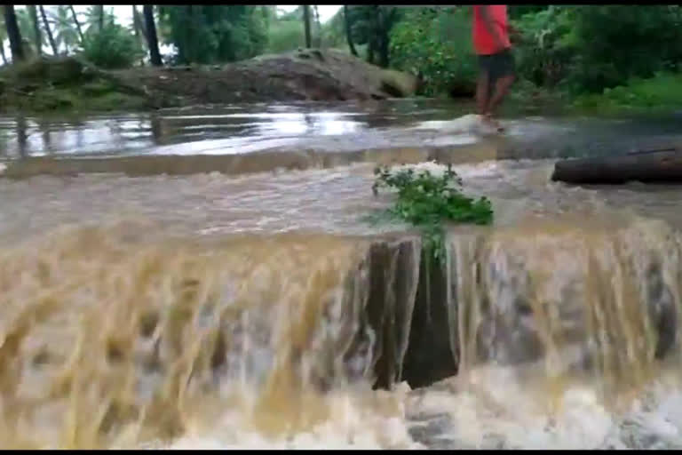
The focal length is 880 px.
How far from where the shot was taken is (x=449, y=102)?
14383 millimetres

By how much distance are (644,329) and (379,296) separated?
1245 millimetres

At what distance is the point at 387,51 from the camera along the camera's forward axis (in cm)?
2542

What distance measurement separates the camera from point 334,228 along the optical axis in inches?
166

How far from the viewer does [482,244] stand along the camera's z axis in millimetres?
3934

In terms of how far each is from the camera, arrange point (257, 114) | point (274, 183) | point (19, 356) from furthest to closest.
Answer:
1. point (257, 114)
2. point (274, 183)
3. point (19, 356)

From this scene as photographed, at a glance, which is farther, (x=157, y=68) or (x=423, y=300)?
(x=157, y=68)

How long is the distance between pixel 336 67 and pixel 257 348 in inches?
545

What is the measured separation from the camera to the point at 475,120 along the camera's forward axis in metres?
8.51

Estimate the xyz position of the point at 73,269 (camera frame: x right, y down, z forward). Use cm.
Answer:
(-119, 19, 391)

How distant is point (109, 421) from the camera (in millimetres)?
3744

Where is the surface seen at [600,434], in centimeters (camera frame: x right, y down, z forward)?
(110, 88, 374)

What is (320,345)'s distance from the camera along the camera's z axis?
393 cm

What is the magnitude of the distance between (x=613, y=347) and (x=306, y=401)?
1414 millimetres

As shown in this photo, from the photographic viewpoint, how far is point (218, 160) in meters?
6.08

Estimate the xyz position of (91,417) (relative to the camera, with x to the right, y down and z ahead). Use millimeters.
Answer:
(-1059, 803, 3736)

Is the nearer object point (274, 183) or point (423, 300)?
point (423, 300)

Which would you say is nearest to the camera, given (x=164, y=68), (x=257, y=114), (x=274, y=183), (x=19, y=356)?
(x=19, y=356)

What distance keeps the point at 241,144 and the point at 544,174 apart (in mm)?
2523

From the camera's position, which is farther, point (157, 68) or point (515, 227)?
point (157, 68)

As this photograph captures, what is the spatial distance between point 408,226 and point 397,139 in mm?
3121

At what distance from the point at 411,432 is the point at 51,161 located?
11.8 ft

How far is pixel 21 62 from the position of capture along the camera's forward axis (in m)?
15.5
